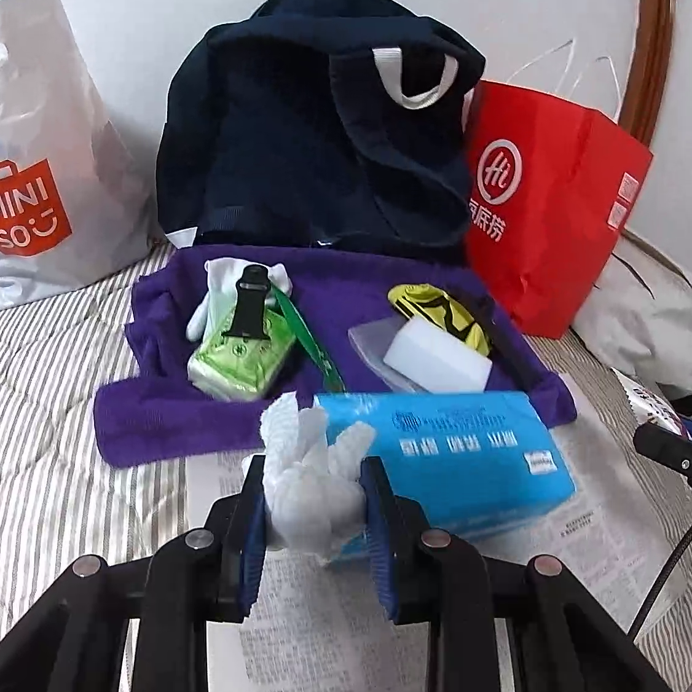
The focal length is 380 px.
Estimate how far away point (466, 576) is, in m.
0.065
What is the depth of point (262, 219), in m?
0.354
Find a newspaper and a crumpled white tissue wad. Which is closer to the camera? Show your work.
Newspaper: at (340, 651), depth ~ 15.8 cm
Crumpled white tissue wad: at (306, 479), depth ~ 10.6 cm
Depths: 10.6 < 15.8
Closer to the camera: crumpled white tissue wad
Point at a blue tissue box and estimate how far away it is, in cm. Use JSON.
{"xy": [451, 455], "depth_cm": 19.0}
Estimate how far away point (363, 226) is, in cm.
41.9
